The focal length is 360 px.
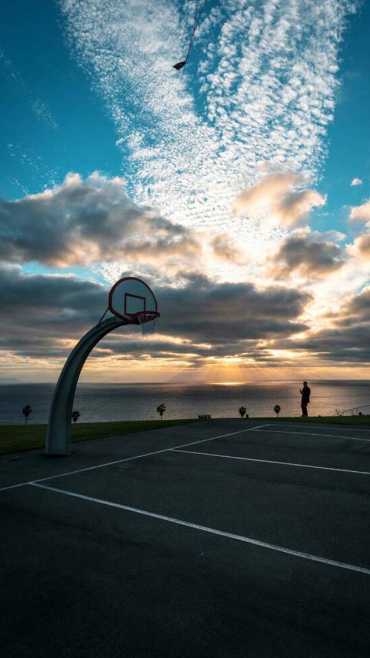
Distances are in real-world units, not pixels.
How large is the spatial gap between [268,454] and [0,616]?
888 centimetres

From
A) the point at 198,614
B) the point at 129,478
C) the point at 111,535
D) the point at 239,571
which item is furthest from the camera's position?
the point at 129,478

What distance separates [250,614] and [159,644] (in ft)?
3.29

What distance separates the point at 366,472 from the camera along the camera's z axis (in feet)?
30.1

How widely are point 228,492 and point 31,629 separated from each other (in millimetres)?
4813

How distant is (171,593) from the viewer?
4.07 m

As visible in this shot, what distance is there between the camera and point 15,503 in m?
7.07

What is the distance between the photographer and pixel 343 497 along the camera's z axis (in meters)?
7.29

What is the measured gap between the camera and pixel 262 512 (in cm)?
650

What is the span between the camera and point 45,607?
3877 mm

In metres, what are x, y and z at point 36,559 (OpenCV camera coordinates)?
(-2.03, 3.15, 4.89)

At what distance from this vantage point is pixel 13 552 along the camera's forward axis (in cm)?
509

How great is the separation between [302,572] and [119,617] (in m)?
2.34

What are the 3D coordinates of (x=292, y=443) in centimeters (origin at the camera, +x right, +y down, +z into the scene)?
(396, 420, 1316)

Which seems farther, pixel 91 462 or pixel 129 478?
pixel 91 462

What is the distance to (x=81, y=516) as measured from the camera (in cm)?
637

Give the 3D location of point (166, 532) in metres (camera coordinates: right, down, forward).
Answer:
(-0.30, 3.23, 5.70)

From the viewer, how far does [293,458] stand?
10.6 m

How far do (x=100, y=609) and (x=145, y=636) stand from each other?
2.19 ft

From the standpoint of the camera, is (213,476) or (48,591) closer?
(48,591)

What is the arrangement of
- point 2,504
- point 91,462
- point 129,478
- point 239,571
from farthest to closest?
point 91,462, point 129,478, point 2,504, point 239,571

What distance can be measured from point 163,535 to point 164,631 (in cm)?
217

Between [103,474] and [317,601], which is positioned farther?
[103,474]
